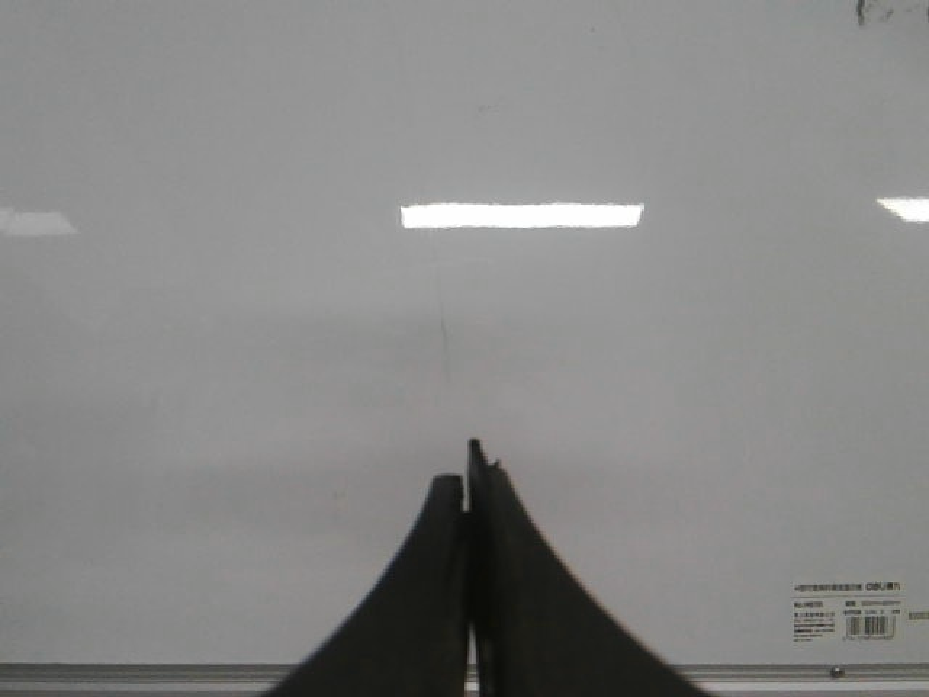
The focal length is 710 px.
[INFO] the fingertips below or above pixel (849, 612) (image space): Above.
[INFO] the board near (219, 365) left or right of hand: Left.
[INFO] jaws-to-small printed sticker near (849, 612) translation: Right: 18 cm, down: 17 cm, forward: 17 cm.
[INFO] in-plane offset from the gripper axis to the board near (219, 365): Left: 11 cm, down: 6 cm.
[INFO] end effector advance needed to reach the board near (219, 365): 20 cm.
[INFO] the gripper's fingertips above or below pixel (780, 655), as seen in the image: Above.
